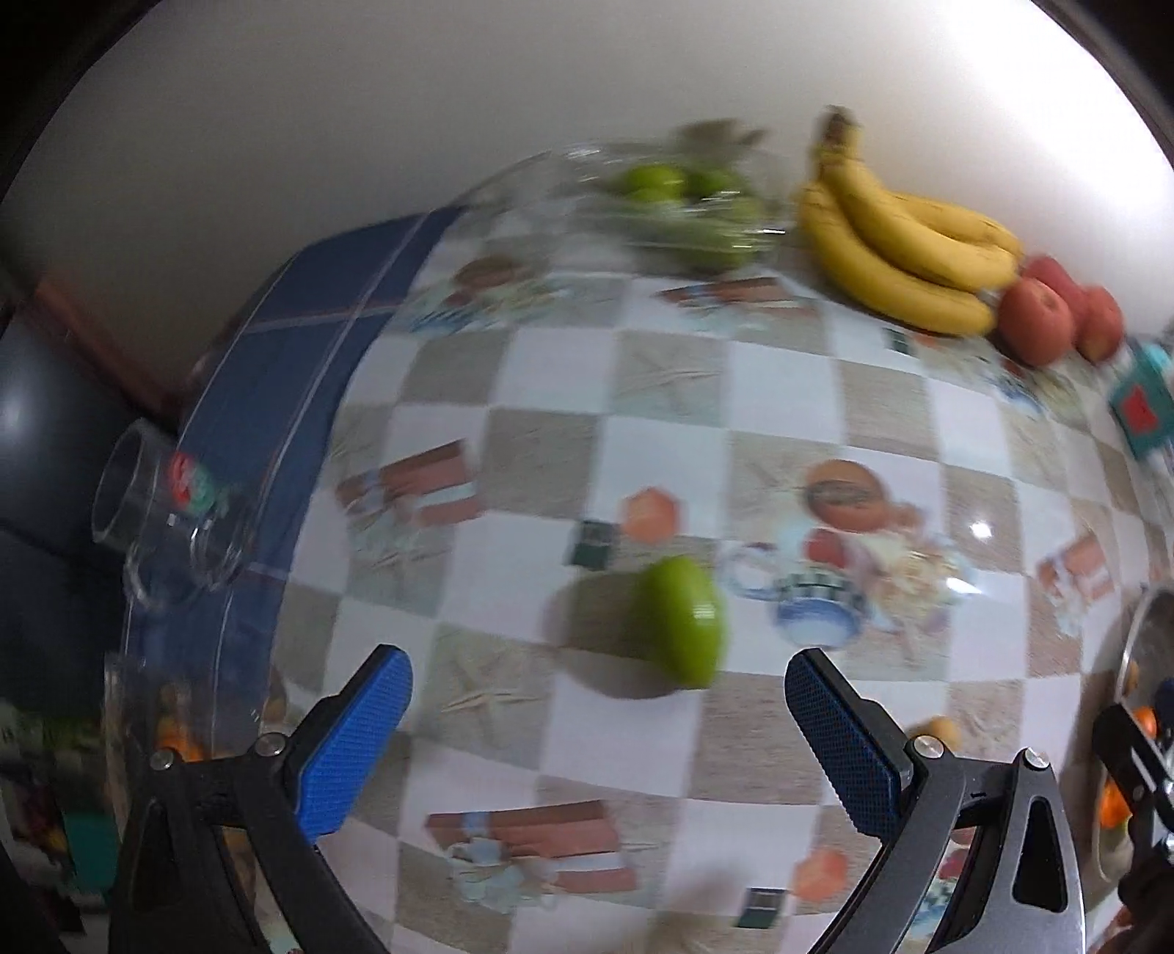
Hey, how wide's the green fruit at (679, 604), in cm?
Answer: 3.3 cm
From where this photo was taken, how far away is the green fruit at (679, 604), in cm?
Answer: 16.7 cm
